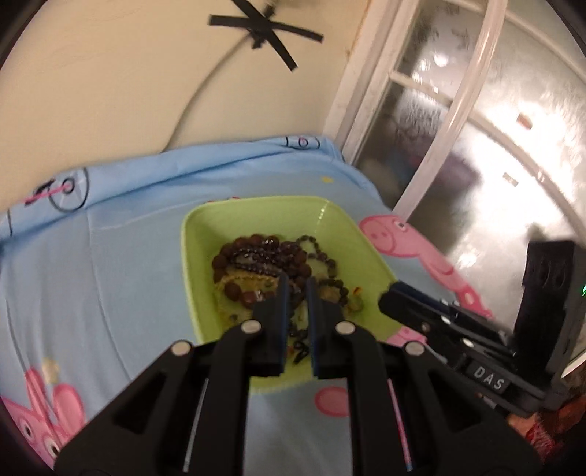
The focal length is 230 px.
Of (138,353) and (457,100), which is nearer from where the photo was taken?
(138,353)

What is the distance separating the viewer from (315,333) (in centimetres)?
7.7

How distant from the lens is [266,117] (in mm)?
386

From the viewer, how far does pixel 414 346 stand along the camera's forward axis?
0.212 feet

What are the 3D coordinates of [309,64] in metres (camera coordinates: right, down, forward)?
(0.027, -0.327, 0.352)

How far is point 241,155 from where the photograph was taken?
35.4 cm

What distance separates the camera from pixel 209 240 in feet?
0.693

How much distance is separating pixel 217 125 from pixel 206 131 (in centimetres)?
2.2

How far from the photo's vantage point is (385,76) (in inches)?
15.53

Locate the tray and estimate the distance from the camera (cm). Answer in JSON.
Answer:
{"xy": [198, 256], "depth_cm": 18.3}

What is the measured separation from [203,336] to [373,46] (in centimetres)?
57.3

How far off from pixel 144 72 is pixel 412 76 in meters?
0.505

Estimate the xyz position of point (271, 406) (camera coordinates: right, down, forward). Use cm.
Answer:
(-1.8, 13.5, 13.6)

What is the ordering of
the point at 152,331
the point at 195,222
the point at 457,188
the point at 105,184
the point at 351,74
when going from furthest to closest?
the point at 351,74
the point at 457,188
the point at 105,184
the point at 195,222
the point at 152,331

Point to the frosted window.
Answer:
[458,165]

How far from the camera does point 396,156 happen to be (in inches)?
18.65

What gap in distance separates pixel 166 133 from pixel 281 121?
0.759 ft

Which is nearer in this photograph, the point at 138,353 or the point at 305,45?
the point at 138,353

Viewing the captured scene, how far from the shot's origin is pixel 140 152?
0.855 feet
